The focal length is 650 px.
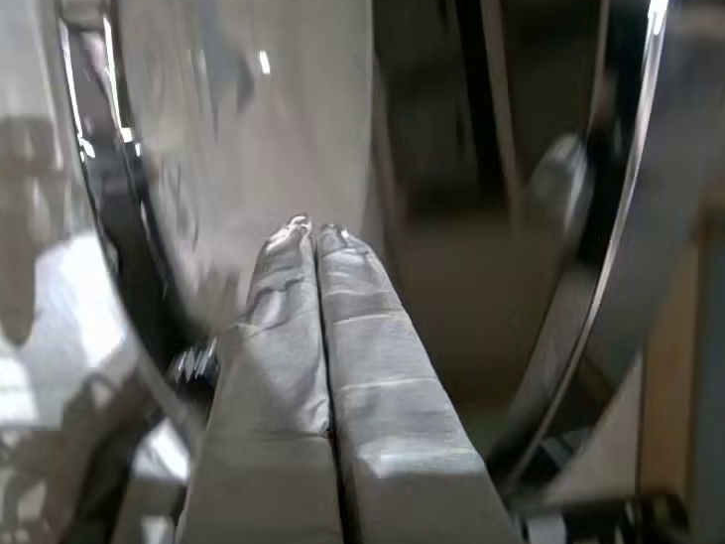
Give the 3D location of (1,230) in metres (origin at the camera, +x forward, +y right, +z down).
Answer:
(0.811, -0.486, -0.057)

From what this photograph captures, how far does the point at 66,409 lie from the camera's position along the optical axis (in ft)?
2.803

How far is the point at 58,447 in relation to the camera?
2.756 ft

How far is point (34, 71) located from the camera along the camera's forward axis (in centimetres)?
82.6

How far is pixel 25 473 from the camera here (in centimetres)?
80.5

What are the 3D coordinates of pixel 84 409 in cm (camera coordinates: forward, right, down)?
(84.6, -38.4, 19.0)

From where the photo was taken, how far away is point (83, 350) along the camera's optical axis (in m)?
0.845

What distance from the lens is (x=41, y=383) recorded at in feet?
2.770

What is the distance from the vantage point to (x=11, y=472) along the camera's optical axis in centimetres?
80.0

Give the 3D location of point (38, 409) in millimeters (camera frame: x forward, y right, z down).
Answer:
(842, -452, 191)

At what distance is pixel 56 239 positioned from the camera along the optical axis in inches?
33.16

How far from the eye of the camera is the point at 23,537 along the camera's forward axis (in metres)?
0.774
